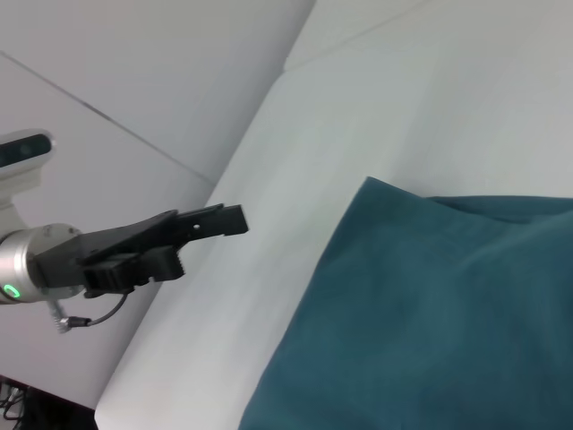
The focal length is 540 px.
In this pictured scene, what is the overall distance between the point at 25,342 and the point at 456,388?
0.714 meters

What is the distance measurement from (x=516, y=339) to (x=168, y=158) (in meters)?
0.737

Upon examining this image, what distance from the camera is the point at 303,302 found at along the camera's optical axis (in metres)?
0.394

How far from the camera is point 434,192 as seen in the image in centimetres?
39.6

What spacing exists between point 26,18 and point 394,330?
2.438 feet

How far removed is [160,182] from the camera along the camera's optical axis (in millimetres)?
895

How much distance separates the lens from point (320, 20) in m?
0.856

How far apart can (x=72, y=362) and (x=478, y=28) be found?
709 millimetres

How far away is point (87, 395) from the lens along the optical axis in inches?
32.45

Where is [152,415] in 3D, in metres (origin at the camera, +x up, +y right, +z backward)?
(-0.220, -0.155, -0.610)

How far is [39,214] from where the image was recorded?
823 mm

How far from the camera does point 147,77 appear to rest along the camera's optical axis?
34.09 inches

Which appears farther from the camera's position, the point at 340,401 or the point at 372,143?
the point at 372,143

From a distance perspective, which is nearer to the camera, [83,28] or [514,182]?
[514,182]

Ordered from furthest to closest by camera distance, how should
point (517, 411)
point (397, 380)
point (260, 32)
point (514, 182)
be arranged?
1. point (260, 32)
2. point (514, 182)
3. point (397, 380)
4. point (517, 411)

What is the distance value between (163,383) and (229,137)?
1.467 feet

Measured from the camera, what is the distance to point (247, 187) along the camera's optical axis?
29.23 inches

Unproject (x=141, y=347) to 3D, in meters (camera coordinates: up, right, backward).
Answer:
(-0.183, -0.212, -0.773)

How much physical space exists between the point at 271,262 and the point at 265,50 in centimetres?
50.2

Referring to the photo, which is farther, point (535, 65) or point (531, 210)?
point (535, 65)

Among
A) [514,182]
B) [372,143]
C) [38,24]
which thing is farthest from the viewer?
[38,24]

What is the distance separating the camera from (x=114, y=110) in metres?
0.853

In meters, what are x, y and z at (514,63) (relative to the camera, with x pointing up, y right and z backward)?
(0.112, 0.161, -0.397)
